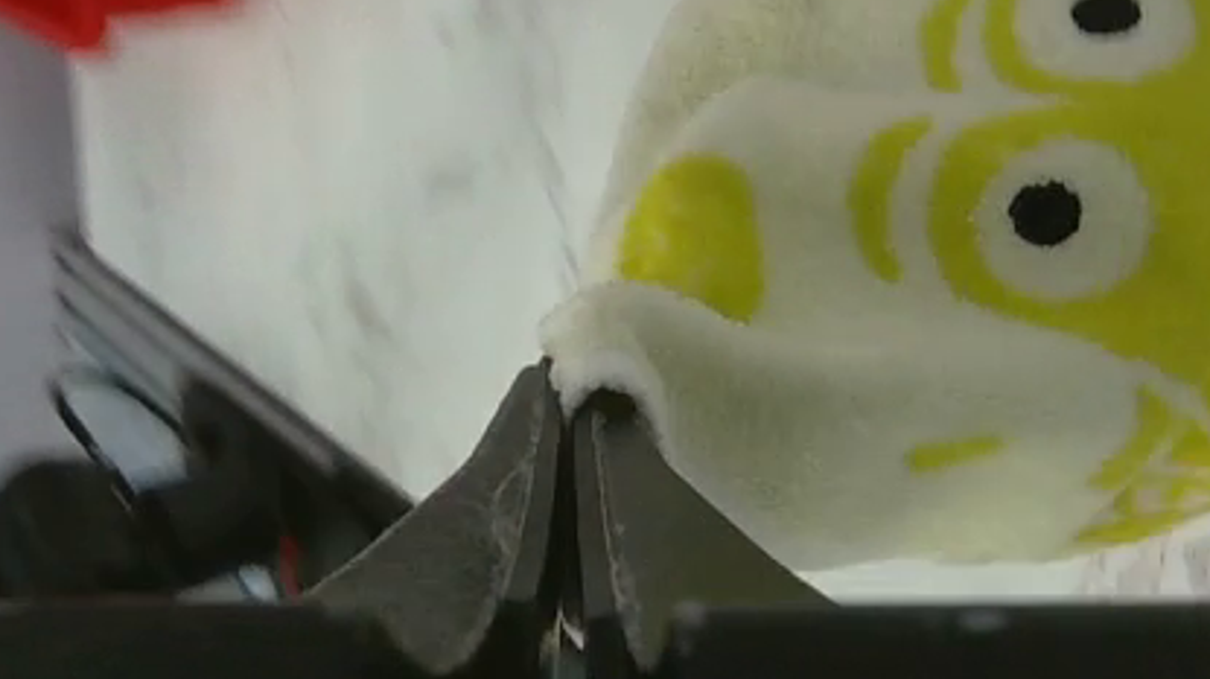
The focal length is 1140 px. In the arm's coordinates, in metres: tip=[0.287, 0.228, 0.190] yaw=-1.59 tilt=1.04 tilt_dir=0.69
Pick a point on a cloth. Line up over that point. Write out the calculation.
Cloth: at (1065, 187)
Where the gripper would land: (1119, 249)
Offset right in the picture: about 0.012 m, after correcting for the viewing angle (in raw pixels, the point is left of the landing spot)
Offset up in the picture: about 0.019 m
Picture right, in the arm's axes = (cos(yaw), sin(yaw)) = (cos(-1.59), sin(-1.59)) = (-0.019, -1.000)
Picture up, in the arm's axes = (-sin(yaw), cos(yaw)) = (1.000, -0.019)
Move = offset right * picture right + offset up * picture up = 0.012 * (-0.019, -1.000) + 0.019 * (1.000, -0.019) = (0.019, -0.012) m
New position = tip + move = (0.287, 0.228) + (0.019, -0.012) = (0.306, 0.216) m
Length of the move = sqrt(0.019^2 + (-0.012)^2) = 0.022 m
Lined up already (within 0.02 m)? 0.022 >= 0.02, so no
